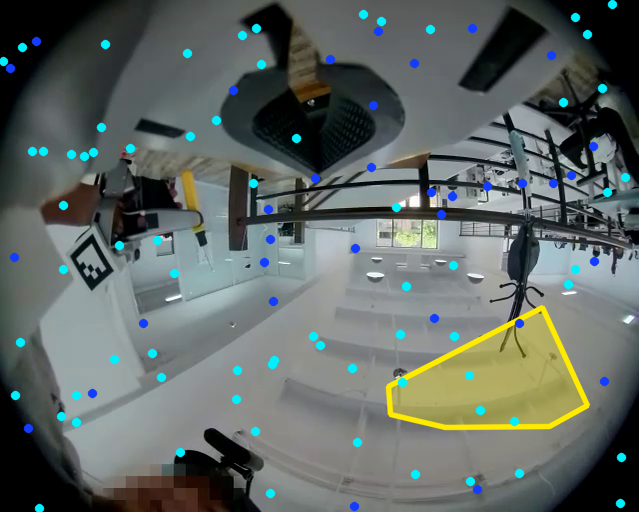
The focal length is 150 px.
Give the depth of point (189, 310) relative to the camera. 2.36 meters
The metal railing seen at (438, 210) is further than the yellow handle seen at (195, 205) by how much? 0.61 meters
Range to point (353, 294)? 5.97 meters
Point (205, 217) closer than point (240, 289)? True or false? true
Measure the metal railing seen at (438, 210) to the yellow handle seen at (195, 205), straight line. 1.14 meters
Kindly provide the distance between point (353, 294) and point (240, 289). 4.28 meters
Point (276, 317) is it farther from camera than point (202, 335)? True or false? false
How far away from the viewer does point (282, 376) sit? 2.17 meters
